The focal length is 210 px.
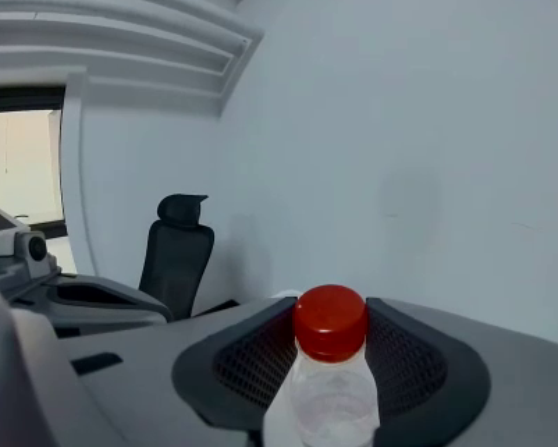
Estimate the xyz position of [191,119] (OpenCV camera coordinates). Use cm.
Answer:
(-63.2, -68.7, 135.3)

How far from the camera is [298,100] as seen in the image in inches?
34.93

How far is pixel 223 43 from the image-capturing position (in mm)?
1063

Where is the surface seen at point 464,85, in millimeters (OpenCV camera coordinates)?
(540, -412, 389)

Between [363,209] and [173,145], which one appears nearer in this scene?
[363,209]

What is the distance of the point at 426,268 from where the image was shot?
624 millimetres

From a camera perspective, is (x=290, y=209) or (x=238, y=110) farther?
(x=238, y=110)

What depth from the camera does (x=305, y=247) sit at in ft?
3.453

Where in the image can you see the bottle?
(324, 422)

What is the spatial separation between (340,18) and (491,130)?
2.514 feet

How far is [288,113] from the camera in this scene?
3.110ft

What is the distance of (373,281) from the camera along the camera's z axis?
0.802m

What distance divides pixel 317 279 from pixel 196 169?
110.1 cm

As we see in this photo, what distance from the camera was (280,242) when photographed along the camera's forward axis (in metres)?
1.193

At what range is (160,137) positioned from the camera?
4.186ft

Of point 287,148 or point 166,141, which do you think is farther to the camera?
point 166,141

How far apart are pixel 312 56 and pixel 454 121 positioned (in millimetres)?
688

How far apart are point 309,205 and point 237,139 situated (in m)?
0.707
